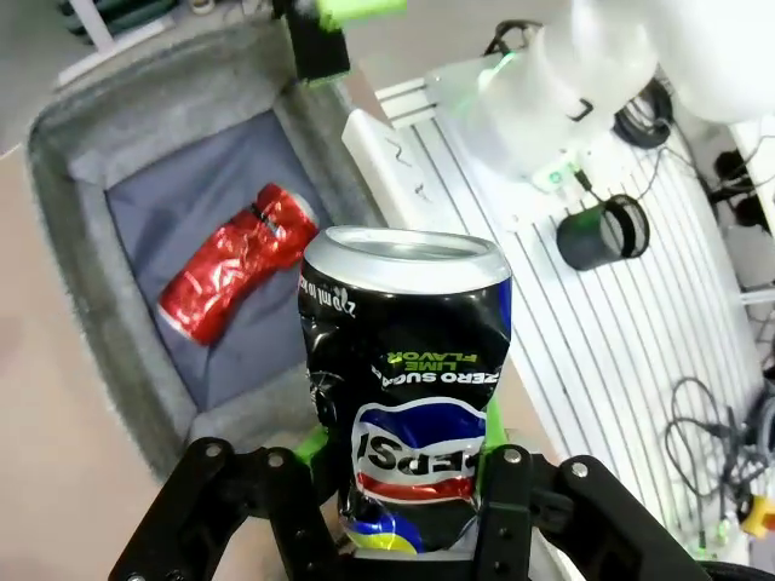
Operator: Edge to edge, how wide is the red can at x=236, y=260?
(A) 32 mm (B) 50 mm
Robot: (B)
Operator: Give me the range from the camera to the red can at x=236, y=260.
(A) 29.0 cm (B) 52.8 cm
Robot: (A)
